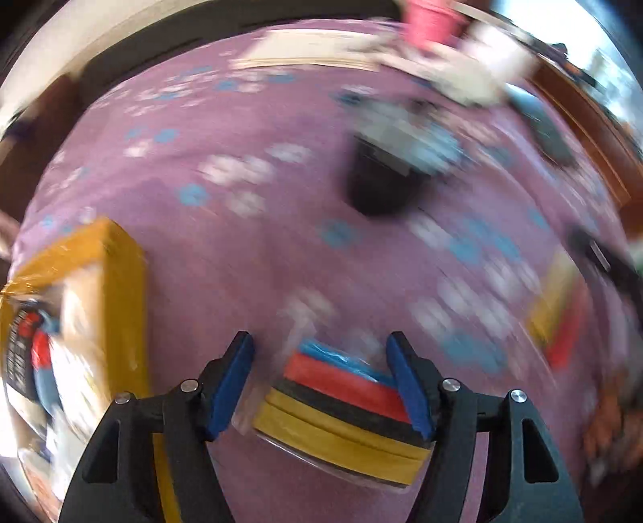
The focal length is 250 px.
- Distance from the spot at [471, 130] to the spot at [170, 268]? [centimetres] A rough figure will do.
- 28 cm
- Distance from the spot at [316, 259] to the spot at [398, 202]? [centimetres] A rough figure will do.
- 6 cm
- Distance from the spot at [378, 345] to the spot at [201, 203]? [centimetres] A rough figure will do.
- 14 cm
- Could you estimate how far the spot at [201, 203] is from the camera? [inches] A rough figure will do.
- 6 in
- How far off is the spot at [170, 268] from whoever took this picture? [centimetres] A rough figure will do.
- 13 cm
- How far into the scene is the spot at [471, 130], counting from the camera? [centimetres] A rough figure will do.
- 18 cm
